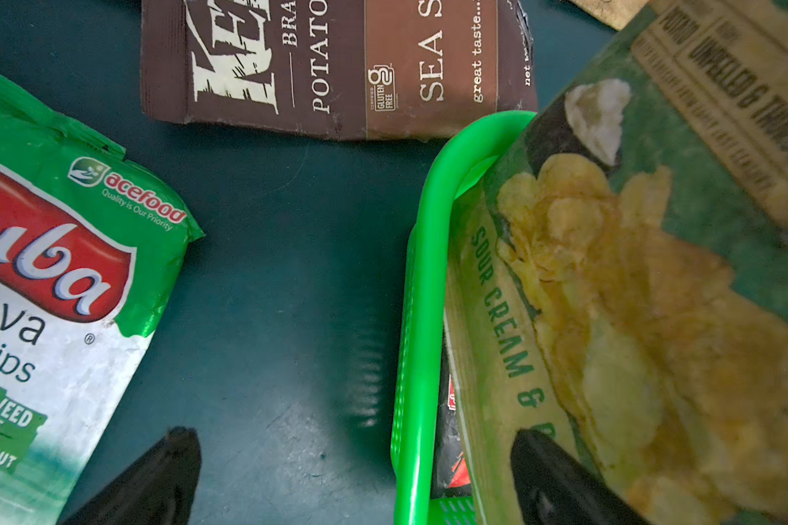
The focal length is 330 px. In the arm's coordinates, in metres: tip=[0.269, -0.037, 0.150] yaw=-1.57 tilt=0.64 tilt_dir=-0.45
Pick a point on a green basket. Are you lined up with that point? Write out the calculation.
Green basket: at (438, 520)
Where the gripper would land, going straight down: (292, 360)
Offset right in the image ~ 0.090 m
Offset up in the image ~ -0.094 m
Image right, in the arm's axes = (cos(yaw), sin(yaw)) = (cos(-1.57), sin(-1.57)) = (0.001, -1.000)
Image up, in the arm's axes = (-sin(yaw), cos(yaw)) = (1.000, 0.001)
Move = offset right * image right + offset up * image up = 0.090 * (0.001, -1.000) + (-0.094) * (1.000, 0.001) = (-0.094, -0.090) m
Target = tip + move = (0.269, -0.037) + (-0.094, -0.090) = (0.175, -0.127) m
Length of the move = sqrt((-0.094)**2 + (-0.090)**2) = 0.130 m
Lined up (within 0.02 m)? 0.130 >= 0.02, so no
